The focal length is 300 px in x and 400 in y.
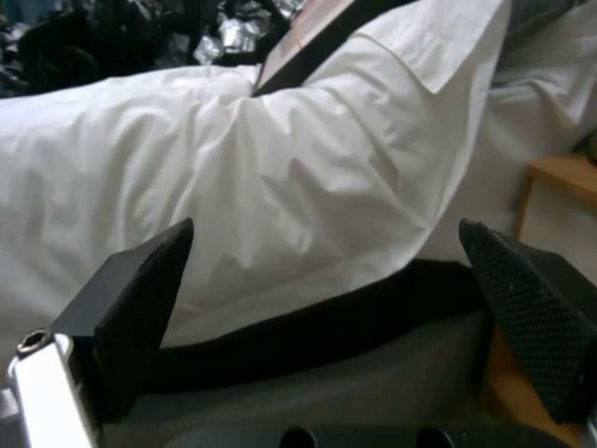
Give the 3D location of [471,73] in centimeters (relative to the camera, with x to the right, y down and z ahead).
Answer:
(17.9, -11.9, 31.2)

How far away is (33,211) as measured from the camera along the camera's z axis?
0.326 meters

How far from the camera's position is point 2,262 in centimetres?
32.6

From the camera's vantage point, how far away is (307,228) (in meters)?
0.371

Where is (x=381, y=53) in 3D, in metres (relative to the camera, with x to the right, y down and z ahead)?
(0.096, -0.150, 0.350)

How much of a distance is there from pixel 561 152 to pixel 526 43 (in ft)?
0.464

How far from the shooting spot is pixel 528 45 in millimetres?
449

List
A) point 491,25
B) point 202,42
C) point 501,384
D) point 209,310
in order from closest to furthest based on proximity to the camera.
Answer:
1. point 491,25
2. point 209,310
3. point 501,384
4. point 202,42

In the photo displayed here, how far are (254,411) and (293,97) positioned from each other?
0.365 metres

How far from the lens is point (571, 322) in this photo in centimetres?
7.2

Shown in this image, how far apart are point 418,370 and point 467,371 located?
150 millimetres

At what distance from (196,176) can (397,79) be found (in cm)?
24.4

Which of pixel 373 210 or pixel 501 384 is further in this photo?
pixel 501 384

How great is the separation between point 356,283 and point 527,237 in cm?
30.5

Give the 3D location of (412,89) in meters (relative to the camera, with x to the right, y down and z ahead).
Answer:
(0.125, -0.112, 0.332)

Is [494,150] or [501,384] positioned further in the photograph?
[501,384]

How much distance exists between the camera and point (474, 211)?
1.567 feet

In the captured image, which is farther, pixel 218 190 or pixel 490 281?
pixel 218 190

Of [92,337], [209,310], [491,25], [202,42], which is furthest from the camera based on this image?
[202,42]

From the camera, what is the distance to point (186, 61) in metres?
0.767

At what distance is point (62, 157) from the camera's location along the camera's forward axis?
0.328m

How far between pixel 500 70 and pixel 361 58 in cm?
26.4

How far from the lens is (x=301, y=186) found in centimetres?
36.0
